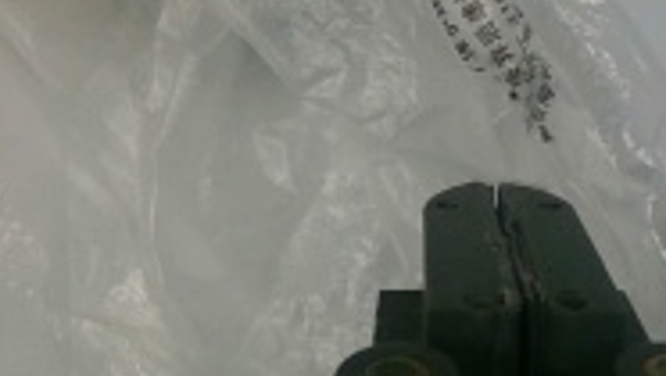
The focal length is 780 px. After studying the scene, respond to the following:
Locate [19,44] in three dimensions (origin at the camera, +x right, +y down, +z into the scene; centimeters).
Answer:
(-6.8, -3.1, 18.1)

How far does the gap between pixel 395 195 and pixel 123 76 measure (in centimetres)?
6.7

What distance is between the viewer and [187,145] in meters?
0.17

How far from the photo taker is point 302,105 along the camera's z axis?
6.24 inches

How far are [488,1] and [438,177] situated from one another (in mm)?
33

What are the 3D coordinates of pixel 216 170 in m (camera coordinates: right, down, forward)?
(-0.023, -0.004, 0.165)

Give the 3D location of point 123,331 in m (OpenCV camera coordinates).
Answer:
(-0.043, 0.030, 0.167)

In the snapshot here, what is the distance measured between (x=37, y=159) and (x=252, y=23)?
57 mm

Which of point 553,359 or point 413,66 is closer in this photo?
point 553,359

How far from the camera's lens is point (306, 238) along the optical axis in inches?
6.06

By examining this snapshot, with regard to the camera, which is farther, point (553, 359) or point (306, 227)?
point (306, 227)

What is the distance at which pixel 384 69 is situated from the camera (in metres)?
0.15

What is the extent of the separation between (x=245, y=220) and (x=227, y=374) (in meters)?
0.03

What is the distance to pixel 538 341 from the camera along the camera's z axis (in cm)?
7.7

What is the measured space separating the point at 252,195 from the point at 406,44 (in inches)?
1.73

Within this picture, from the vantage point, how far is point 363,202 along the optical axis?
0.15 m

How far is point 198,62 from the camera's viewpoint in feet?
0.55

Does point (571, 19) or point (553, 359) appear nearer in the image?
point (553, 359)

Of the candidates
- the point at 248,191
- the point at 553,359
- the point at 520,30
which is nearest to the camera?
the point at 553,359

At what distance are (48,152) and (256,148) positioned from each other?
0.157ft

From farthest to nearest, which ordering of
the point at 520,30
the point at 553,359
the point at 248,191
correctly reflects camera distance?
the point at 248,191
the point at 520,30
the point at 553,359

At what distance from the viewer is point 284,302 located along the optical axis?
15.3 cm

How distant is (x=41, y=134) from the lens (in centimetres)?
17.8
